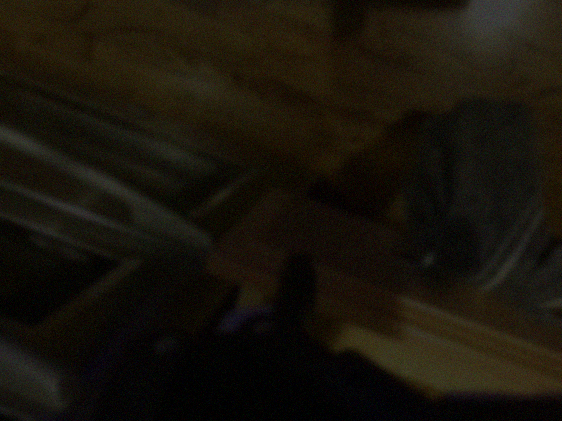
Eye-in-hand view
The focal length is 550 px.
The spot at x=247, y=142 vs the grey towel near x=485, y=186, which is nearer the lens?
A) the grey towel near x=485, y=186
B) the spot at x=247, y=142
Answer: A)
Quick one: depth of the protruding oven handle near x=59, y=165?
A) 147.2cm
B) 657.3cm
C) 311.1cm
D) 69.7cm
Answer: D)
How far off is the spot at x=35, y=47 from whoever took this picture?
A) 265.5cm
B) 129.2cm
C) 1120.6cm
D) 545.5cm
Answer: B)
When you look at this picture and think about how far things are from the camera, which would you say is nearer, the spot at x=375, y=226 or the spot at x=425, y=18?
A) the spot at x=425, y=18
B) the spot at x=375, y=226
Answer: B)
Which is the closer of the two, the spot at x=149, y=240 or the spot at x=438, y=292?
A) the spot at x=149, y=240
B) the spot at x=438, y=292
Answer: B)
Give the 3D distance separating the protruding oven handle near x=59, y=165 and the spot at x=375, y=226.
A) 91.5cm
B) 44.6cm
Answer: B)
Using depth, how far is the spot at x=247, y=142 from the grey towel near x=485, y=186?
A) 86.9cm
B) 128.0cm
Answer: A)
